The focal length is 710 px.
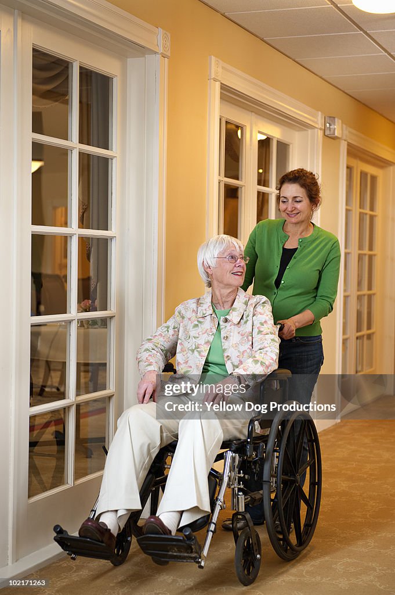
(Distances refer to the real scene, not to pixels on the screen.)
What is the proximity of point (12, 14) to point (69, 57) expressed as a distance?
0.32 meters

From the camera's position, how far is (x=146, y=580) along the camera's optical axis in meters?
2.47

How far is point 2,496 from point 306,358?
1408 millimetres

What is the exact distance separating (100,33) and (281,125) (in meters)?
2.05

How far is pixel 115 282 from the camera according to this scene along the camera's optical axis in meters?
3.07

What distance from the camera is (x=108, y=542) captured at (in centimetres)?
216

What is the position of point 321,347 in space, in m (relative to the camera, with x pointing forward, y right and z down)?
(3.20, 0.56, 0.23)

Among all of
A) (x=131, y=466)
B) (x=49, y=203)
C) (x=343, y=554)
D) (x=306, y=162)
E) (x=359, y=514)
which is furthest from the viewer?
(x=49, y=203)

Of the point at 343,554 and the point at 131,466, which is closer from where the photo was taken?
the point at 131,466

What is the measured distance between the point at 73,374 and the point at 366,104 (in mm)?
3787

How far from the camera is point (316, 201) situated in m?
3.07

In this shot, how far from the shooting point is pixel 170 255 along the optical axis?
3221 millimetres

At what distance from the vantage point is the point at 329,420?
5.23m

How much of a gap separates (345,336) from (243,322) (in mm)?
3339

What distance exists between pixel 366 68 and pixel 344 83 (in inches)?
15.6

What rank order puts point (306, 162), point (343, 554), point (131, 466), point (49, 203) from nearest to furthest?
point (131, 466)
point (343, 554)
point (306, 162)
point (49, 203)

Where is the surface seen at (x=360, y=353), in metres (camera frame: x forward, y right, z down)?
(6.14, 1.42, 0.49)

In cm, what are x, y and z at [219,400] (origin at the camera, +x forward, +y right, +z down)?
(242, 8, 35)

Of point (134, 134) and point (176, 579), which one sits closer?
point (176, 579)

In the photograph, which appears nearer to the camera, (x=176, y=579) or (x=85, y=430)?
(x=176, y=579)

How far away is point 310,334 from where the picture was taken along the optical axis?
10.3 feet

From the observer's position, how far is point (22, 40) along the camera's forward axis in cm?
251

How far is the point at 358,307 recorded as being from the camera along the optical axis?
6.09 metres
